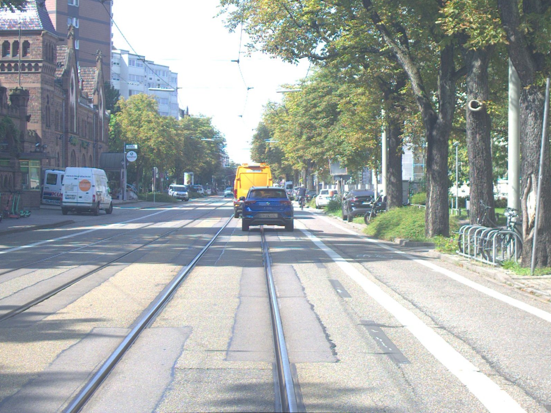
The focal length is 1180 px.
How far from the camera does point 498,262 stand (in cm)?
2312

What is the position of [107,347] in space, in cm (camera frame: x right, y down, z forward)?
(-155, 129, 1087)

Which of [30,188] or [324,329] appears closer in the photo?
[324,329]

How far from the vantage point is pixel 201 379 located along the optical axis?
9.12 m

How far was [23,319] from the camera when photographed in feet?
42.7

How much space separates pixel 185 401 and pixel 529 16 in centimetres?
1430

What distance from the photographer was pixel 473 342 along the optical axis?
1169 centimetres

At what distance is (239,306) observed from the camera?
14692 millimetres

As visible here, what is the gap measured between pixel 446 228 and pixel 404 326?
20.6 m

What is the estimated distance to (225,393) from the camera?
8.51m

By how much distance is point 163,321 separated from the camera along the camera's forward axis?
12.9 metres

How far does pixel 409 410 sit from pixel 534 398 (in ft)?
3.53

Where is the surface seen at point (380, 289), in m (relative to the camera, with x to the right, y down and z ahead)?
(1.54, 1.21, 17.30)

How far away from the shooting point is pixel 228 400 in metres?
8.28

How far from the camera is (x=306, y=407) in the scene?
8098 millimetres

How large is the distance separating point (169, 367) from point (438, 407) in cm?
248

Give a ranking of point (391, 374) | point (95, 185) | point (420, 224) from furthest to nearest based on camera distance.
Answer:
point (95, 185) → point (420, 224) → point (391, 374)

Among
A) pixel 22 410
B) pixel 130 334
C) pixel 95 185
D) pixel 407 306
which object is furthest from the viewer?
pixel 95 185

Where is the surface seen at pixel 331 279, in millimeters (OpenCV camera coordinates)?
(904, 1181, 19234)

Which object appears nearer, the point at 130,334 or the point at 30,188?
the point at 130,334

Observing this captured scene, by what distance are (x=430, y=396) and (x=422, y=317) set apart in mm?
5165

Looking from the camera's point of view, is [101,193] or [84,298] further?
[101,193]

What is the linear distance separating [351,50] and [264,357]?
89.3 ft
